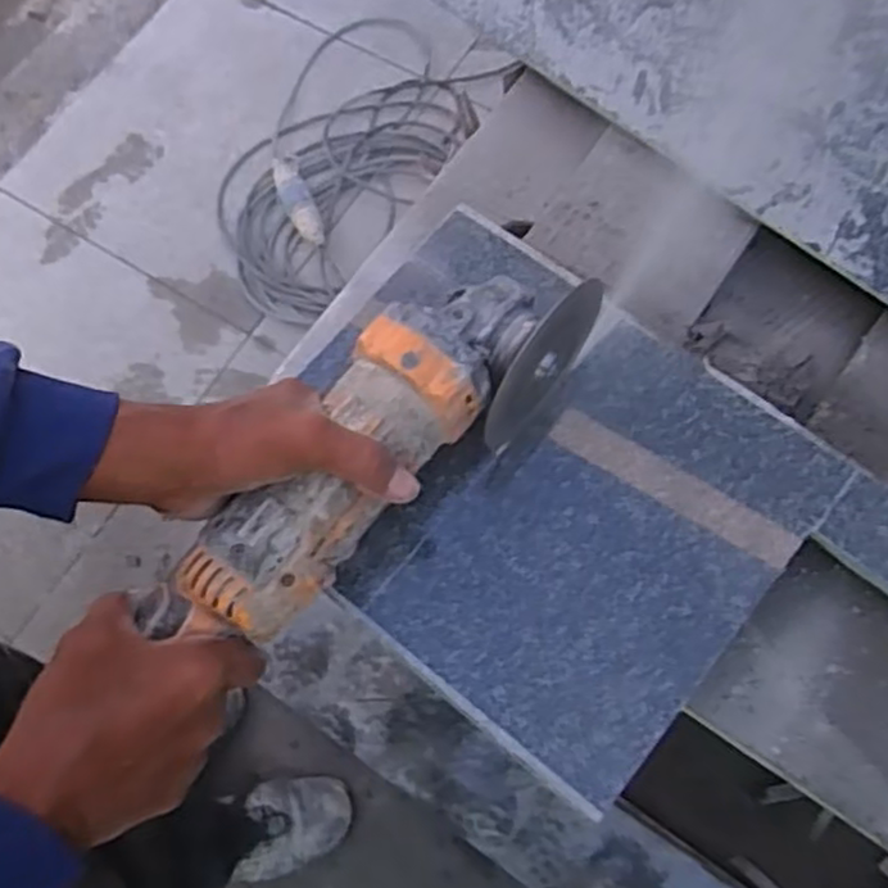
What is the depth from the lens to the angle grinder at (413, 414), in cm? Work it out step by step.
Opposite edges: (139, 629), (602, 287)
Actual size parallel to the image plane ≈ 31.6 cm
Apparent size = √((602 - 139)² + (629 - 287)²) = 576 px
Focal length ≈ 860 px
Depth = focal length · actual size / apparent size = 860 · 31.6 / 576 = 47.2 cm
